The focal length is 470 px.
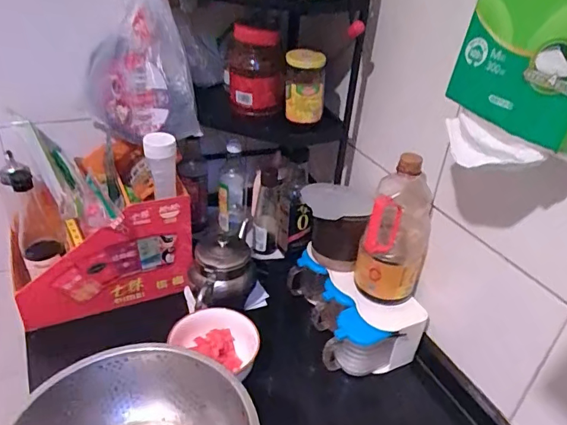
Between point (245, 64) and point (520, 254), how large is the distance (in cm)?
60.3

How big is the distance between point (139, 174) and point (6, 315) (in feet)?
1.882

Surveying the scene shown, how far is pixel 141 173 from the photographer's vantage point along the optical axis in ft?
3.231

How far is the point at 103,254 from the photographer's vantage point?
2.756 ft

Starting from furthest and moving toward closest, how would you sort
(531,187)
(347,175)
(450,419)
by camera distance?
(347,175)
(450,419)
(531,187)

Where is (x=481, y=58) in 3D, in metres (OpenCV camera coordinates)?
(0.233, -0.181, 0.553)

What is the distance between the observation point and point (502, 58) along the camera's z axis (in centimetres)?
52.6

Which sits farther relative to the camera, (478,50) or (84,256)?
(84,256)

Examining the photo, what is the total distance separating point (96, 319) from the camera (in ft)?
3.024

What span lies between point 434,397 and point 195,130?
654 mm

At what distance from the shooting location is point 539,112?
48.8cm

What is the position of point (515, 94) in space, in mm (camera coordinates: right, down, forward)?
(256, -131, 518)

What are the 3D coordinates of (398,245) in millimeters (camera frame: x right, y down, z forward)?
(198, 57, 813)

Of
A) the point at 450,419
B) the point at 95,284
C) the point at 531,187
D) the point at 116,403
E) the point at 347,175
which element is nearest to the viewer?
the point at 116,403

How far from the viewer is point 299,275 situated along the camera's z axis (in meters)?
0.951

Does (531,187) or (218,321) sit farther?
(218,321)

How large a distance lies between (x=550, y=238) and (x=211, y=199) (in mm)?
781

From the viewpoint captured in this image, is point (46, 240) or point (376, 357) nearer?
point (376, 357)

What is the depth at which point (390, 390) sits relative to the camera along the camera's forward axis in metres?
0.826

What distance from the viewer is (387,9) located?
862mm

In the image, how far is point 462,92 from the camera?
1.903ft

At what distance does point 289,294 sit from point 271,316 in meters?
0.066

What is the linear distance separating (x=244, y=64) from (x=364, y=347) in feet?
1.901
